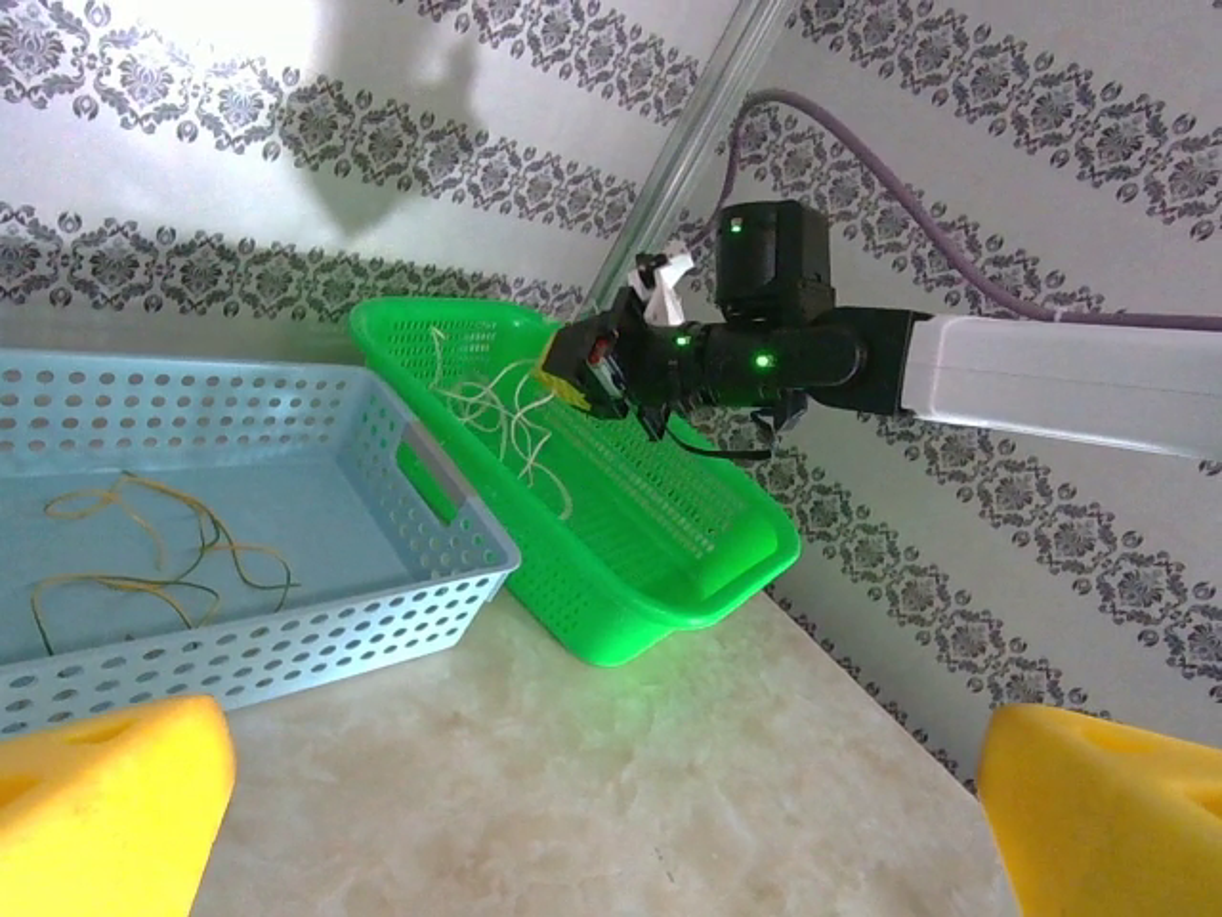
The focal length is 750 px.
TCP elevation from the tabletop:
11 inches
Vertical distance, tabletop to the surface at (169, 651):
3 inches
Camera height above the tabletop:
14 inches
